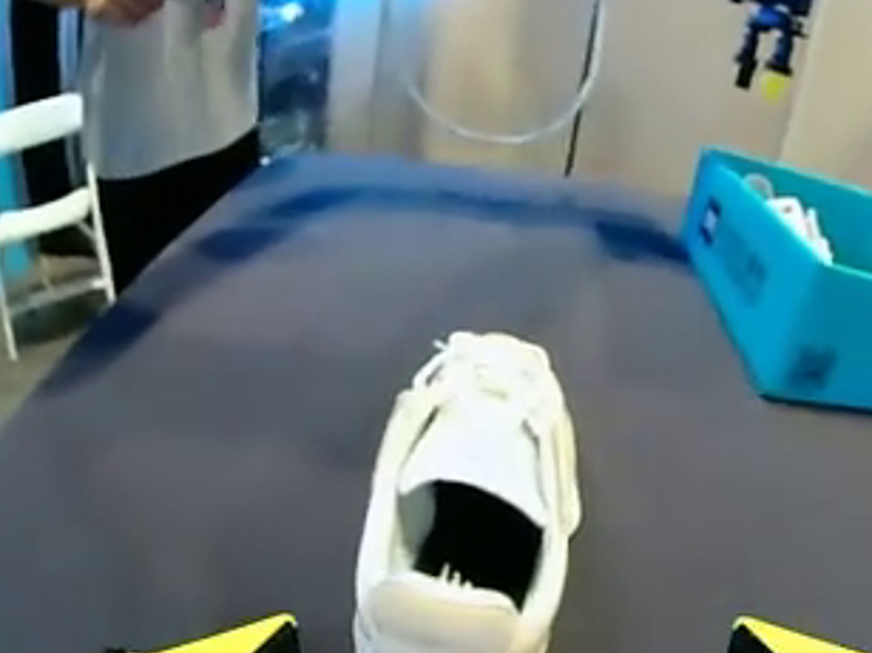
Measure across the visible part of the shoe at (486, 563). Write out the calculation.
Physical span ≈ 8.4 cm
Endpoints: (361, 539), (562, 578)
Apparent span = sqrt((562 - 361)^2 + (578 - 539)^2) = 205 px
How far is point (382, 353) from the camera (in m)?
0.49
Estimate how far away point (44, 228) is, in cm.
142.0
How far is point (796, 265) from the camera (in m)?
0.47
